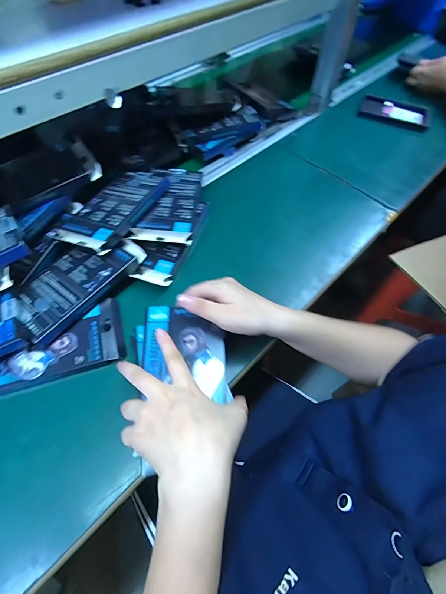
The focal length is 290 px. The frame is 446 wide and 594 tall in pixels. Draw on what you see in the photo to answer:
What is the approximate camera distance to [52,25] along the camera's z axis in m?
0.410

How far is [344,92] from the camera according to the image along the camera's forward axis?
2.524 ft

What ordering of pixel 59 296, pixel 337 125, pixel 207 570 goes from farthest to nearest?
1. pixel 337 125
2. pixel 59 296
3. pixel 207 570

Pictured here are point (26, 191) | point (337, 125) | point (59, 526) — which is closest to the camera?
point (59, 526)

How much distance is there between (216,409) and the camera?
0.271 m

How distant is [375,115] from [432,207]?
0.320 m

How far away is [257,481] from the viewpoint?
0.283 m

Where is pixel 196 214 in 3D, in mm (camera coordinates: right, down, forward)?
(-44, -138, 479)

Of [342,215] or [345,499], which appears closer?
[345,499]

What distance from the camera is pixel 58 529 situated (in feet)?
0.950

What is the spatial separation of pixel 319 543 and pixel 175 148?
587 millimetres

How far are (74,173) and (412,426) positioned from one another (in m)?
0.502

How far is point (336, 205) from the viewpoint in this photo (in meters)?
0.530

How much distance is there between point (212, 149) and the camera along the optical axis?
0.565 metres

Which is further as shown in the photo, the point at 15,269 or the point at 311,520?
the point at 15,269

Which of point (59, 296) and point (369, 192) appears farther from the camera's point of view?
point (369, 192)

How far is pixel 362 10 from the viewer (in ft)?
3.394

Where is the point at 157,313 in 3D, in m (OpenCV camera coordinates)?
(-0.080, 0.021, 0.349)

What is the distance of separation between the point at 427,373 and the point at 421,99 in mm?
750

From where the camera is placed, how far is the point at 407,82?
72.6 centimetres

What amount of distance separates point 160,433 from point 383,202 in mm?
534

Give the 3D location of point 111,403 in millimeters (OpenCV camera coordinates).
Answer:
(-135, 129, 348)

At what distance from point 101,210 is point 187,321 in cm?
22.7
